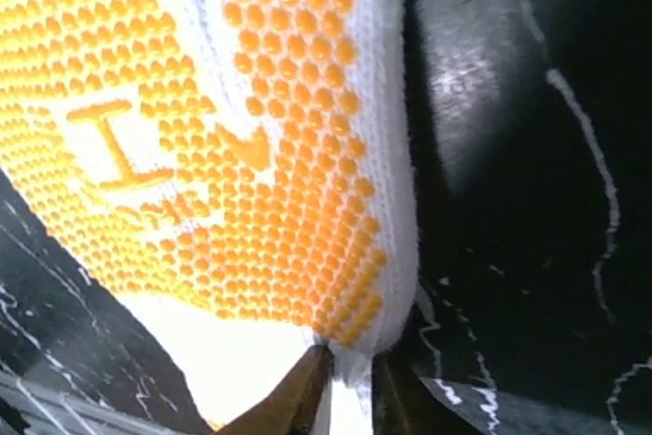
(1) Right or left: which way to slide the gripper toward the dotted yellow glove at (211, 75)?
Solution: left
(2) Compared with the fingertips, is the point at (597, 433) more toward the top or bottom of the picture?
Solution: bottom
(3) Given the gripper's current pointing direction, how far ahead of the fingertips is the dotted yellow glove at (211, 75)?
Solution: roughly 12 mm
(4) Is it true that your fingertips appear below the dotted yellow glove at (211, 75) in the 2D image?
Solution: yes
